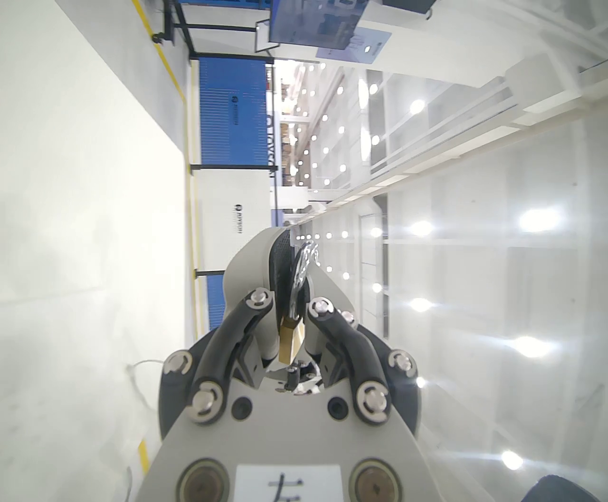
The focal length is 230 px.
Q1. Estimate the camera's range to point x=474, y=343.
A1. 5.52 m.

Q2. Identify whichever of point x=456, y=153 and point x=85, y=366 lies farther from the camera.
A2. Point x=456, y=153.

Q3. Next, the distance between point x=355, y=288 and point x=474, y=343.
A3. 4.42 m.

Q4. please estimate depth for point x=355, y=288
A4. 9.35 m.

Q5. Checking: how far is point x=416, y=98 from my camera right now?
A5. 6.09 m.

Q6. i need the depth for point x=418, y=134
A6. 6.19 m.

